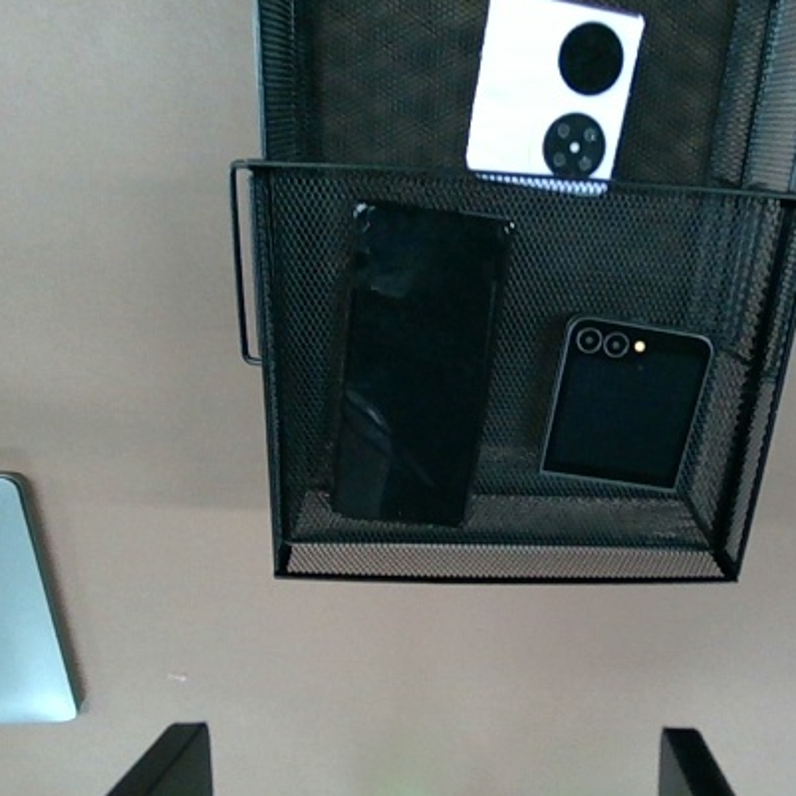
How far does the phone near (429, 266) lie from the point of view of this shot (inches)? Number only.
13.5
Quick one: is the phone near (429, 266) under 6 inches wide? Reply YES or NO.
YES
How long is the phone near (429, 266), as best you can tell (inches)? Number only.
6.0
